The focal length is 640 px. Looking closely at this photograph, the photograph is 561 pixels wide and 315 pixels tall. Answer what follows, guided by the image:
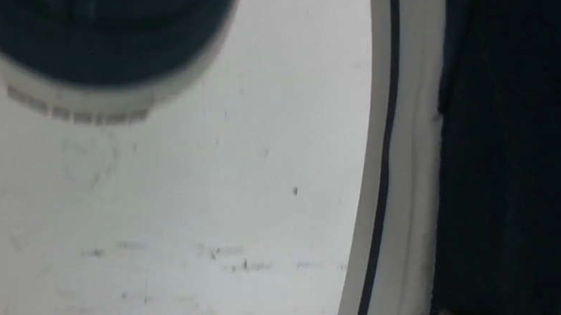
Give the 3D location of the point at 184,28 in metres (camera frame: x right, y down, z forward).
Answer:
(-0.037, -0.050, 0.251)

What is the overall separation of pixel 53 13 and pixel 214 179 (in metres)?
0.09

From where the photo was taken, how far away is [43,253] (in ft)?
0.74

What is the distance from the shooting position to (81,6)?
23.7 cm

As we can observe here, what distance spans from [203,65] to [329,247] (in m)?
0.09

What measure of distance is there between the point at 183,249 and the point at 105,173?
41 millimetres

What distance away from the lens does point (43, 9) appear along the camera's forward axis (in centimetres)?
23.3

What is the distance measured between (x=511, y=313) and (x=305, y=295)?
158 mm

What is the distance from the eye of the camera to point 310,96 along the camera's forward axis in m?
0.26

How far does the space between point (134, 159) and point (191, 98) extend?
0.03m

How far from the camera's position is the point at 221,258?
0.24 m

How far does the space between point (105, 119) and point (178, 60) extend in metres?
0.04

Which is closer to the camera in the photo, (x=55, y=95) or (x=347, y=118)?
(x=55, y=95)

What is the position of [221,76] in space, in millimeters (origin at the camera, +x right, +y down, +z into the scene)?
(-23, -32, 254)

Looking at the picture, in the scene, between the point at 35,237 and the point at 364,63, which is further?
the point at 364,63

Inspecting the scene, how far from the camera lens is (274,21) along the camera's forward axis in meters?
0.26

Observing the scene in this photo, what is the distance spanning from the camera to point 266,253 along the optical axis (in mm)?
250

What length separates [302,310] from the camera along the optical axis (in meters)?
0.25

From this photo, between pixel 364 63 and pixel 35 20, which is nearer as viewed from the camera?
pixel 35 20

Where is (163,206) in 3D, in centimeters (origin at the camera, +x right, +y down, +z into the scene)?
(-4.4, 1.9, 24.0)

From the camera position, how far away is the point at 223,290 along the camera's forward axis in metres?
0.24
